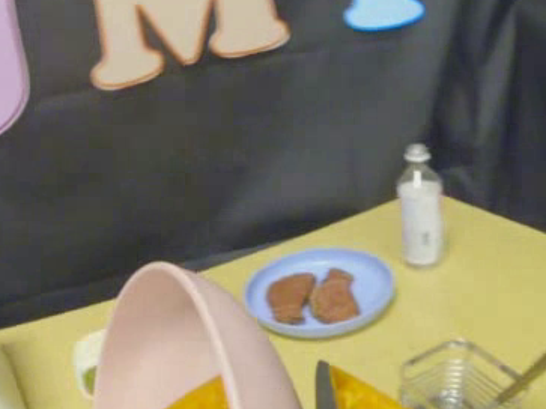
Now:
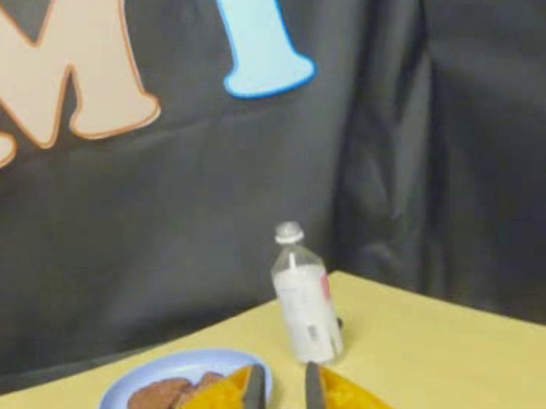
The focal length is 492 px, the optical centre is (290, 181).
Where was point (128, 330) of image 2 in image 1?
[245, 231]
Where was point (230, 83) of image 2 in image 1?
[350, 17]
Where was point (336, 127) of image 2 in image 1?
[436, 62]
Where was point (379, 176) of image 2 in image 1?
[466, 109]
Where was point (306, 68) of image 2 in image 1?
[415, 9]
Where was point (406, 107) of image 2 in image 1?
[494, 50]
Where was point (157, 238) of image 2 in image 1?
[278, 151]
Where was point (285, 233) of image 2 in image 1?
[413, 153]
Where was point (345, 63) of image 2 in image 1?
[447, 8]
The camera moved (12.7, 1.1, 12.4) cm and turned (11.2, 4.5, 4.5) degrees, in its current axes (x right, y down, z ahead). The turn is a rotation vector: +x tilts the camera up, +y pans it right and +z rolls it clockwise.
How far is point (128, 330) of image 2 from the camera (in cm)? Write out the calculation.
Match in image 1: (245, 231)
Lens distortion: too large to triangulate
Depth by eye ~ 75.5 cm
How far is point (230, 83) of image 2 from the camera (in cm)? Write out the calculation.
Match in image 1: (350, 17)
Lens distortion: too large to triangulate
Depth by eye ~ 85.0 cm
